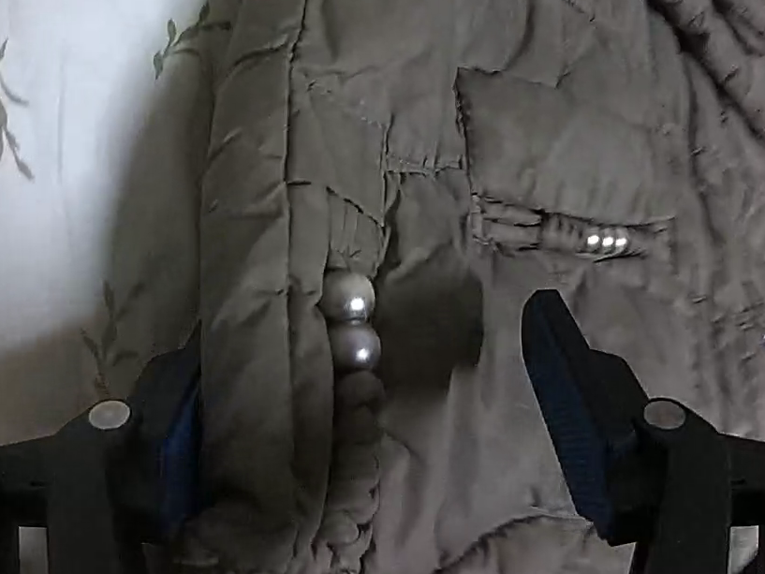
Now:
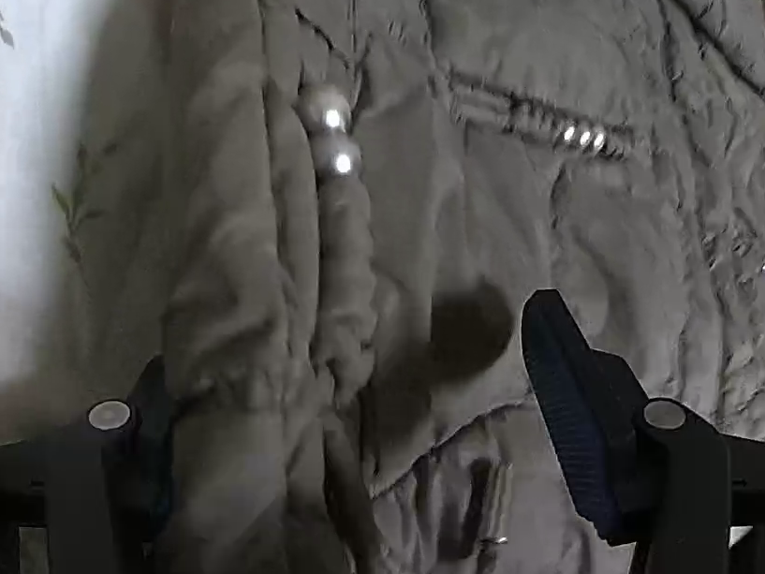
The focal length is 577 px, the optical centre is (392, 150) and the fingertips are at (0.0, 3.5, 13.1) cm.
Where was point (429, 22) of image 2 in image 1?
[465, 141]
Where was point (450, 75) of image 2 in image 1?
[483, 199]
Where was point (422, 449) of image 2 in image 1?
[425, 573]
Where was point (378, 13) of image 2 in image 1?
[413, 148]
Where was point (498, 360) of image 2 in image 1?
[508, 474]
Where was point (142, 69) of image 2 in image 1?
[169, 201]
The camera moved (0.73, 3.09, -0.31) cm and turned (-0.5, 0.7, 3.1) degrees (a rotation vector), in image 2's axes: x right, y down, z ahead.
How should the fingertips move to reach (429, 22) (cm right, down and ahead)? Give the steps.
In image 1: (465, 141)
Lens distortion: small
Corrected for the turn = (465, 141) rotated by (0.5, -0.7, -3.1) degrees = (457, 132)
Shift in y = 132 − 22 = 110 px
Pixels from centre = 132 − 150 = -18 px
Depth = (focal length × move down − pixels from centre × move ahead) / shift = (577 × 3.09 − (-18) × (-0.31)) / 110 = (1782.93 − 5.58) / 110 = 1777.35 / 110 = 16.2 cm
Right of the camera = (x − centre x) × depth / focal length = (429 − 392) × 16.2 / 577 = 1.0 cm
Down from the camera = (y − centre y) × depth / focal length = (22 − 150) × 16.2 / 577 = -3.6 cm
Offset = (right, down, depth) − fingertips = (1.0, -3.6, 16.2) − (0.0, 3.5, 13.1) = (1.0, -7.1, 3.1) cm
If I closed now, would that point be between the fingertips? no
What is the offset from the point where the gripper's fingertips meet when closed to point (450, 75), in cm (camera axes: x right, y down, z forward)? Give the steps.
In image 1: (483, 199)
Lens distortion: small
Corrected for the turn = (483, 199) rotated by (0.5, -0.7, -3.1) degrees = (478, 189)
Shift in y = 189 − 75 = 114 px
Pixels from centre = 189 − 150 = 39 px
Depth = (focal length × move down − pixels from centre × move ahead) / shift = (577 × 3.09 − 39 × (-0.31)) / 114 = (1782.93 − (-12.09)) / 114 = 1795.02 / 114 = 15.7 cm
Right of the camera = (x − centre x) × depth / focal length = (450 − 392) × 15.7 / 577 = 1.6 cm
Down from the camera = (y − centre y) × depth / focal length = (75 − 150) × 15.7 / 577 = -2.0 cm
Offset = (right, down, depth) − fingertips = (1.6, -2.0, 15.7) − (0.0, 3.5, 13.1) = (1.6, -5.5, 2.6) cm
If I closed now, would that point be between the fingertips? no
